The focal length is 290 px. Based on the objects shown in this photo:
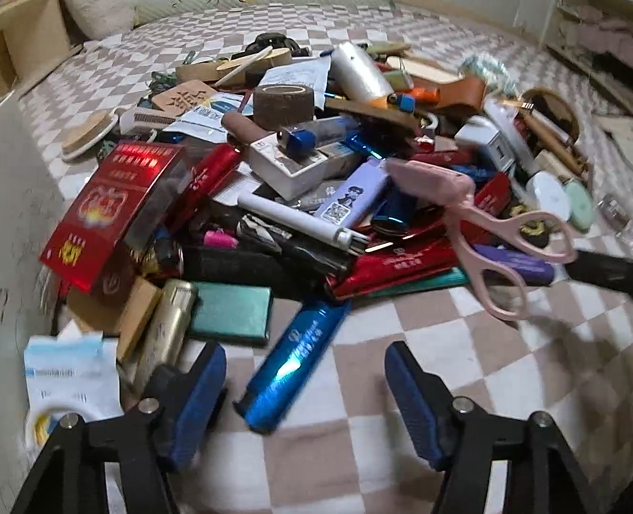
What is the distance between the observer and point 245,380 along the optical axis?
130 millimetres

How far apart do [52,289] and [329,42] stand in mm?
532

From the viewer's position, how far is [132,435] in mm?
57

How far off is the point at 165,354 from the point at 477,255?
0.18 meters

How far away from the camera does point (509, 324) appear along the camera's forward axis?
0.15m

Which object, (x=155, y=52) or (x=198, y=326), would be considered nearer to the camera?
(x=198, y=326)

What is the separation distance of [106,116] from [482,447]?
0.39 m

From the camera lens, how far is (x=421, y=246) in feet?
0.54

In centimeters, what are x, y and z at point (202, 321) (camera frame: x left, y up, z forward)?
(5.8, -3.2, 13.9)

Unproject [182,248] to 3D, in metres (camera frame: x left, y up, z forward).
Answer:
(0.076, 0.006, 0.155)

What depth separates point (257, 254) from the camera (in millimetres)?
154

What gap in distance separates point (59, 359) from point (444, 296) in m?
0.20

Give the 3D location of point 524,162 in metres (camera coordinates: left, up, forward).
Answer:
(-0.189, 0.088, 0.208)

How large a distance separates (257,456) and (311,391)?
4.0cm

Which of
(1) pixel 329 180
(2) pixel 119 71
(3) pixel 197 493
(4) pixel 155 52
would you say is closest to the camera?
(3) pixel 197 493

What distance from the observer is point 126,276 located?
11.9 centimetres

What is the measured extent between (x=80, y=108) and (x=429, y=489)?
1.845 feet

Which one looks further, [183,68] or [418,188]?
[183,68]

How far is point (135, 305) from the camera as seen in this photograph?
0.12m

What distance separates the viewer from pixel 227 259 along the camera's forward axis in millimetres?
154

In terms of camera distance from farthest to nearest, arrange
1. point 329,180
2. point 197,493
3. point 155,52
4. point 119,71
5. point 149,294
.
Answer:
point 155,52
point 119,71
point 329,180
point 149,294
point 197,493

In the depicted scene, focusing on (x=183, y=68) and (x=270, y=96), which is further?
(x=183, y=68)

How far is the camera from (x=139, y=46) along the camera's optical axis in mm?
447
